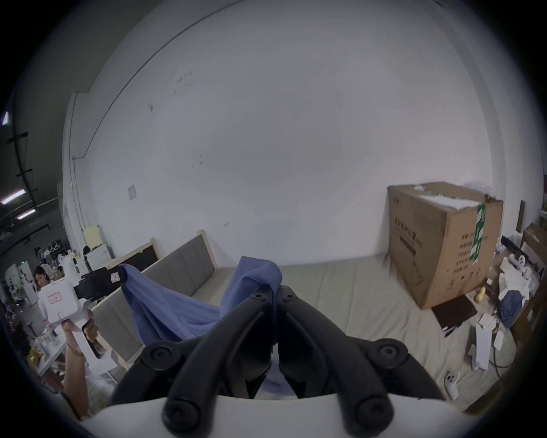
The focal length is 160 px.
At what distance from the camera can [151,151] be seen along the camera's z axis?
1302 millimetres

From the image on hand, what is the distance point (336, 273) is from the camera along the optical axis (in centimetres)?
100.6

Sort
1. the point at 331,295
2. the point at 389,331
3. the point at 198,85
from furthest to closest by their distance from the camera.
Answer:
the point at 198,85
the point at 331,295
the point at 389,331

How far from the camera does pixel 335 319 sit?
25.60 inches

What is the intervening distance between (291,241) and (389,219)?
0.76 m

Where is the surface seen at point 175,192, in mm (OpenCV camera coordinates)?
(-939, -260, 1361)

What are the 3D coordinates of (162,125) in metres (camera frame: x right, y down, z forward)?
(-1.097, -0.925, 1.184)

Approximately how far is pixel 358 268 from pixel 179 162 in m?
1.68

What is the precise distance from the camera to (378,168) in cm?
90.1

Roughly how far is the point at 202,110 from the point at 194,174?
0.55 m

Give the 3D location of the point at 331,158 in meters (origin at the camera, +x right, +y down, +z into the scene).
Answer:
(0.379, -0.395, 0.971)

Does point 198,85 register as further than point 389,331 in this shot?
Yes

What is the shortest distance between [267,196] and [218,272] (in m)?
0.82

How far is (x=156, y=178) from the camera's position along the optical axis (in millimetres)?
1375

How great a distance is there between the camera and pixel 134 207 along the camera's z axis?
1.62 metres

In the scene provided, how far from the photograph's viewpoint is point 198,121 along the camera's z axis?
1.09 m

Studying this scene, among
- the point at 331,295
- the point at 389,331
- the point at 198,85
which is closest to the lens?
the point at 389,331

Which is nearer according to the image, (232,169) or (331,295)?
(331,295)

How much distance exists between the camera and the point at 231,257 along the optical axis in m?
1.41

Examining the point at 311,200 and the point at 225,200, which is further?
the point at 225,200

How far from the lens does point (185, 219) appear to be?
1416 millimetres

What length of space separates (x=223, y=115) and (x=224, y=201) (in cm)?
69.0

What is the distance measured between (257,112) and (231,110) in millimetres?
220
